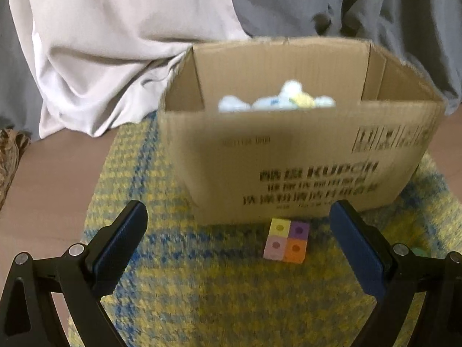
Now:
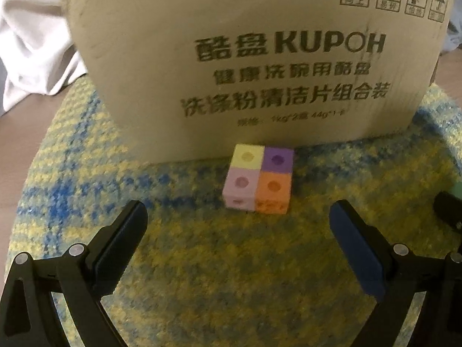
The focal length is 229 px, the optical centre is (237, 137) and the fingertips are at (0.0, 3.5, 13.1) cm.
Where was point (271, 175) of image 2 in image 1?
[294, 241]
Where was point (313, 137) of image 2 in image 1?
[323, 212]
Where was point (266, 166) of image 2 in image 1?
[291, 235]
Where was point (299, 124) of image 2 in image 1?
[315, 208]
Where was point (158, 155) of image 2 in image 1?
[215, 220]
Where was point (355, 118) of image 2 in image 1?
[353, 202]
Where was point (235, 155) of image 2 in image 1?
[272, 226]
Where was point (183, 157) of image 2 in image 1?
[232, 222]
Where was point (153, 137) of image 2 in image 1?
[216, 212]
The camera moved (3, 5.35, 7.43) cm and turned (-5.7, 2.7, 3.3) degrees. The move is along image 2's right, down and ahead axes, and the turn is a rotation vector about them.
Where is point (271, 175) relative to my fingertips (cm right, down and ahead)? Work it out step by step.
In image 1: (294, 241)
Lens distortion: too large to triangulate
Estimated depth ≈ 13.7 cm
Right of the camera = (x − centre x) × depth ÷ focal length = (271 − 237) × 13.7 ÷ 229 = 2.0 cm
Down from the camera = (y − centre y) × depth ÷ focal length = (175 − 137) × 13.7 ÷ 229 = 2.3 cm
From the fingertips = (right, down, depth) − fingertips = (2.0, 2.3, 13.7) − (0.0, 3.5, 13.1) = (2.0, -1.2, 0.6) cm
Is that point where the fingertips would close? maybe
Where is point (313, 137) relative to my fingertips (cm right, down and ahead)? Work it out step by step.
In image 1: (323, 212)
Lens distortion: too large to triangulate
Estimated depth ≈ 15.9 cm
Right of the camera ≈ 5.5 cm
Down from the camera ≈ 0.0 cm
From the fingertips = (right, down, depth) − fingertips = (5.5, 0.0, 15.9) − (0.0, 3.5, 13.1) = (5.5, -3.5, 2.8) cm
Is that point where the fingertips would close? no
